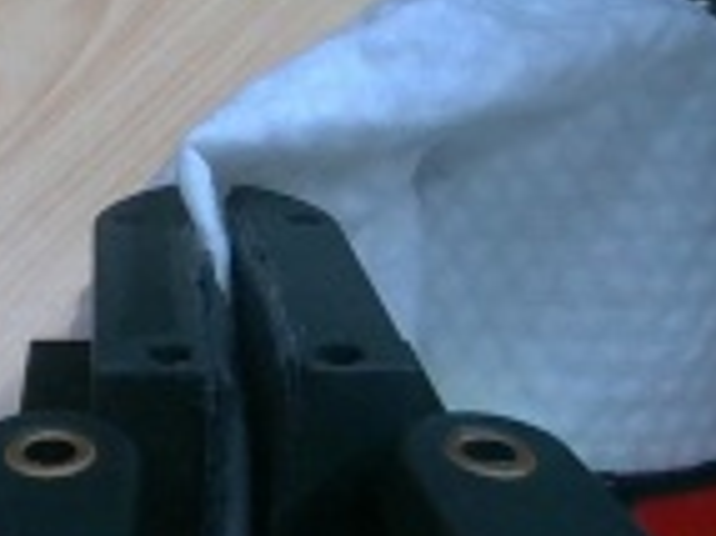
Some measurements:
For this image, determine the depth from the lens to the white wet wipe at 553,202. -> approx. 108 mm
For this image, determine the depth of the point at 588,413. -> approx. 109 mm
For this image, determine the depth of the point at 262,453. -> approx. 82 mm
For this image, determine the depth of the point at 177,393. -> approx. 76 mm
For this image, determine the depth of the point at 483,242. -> approx. 108 mm
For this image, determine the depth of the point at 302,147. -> approx. 105 mm
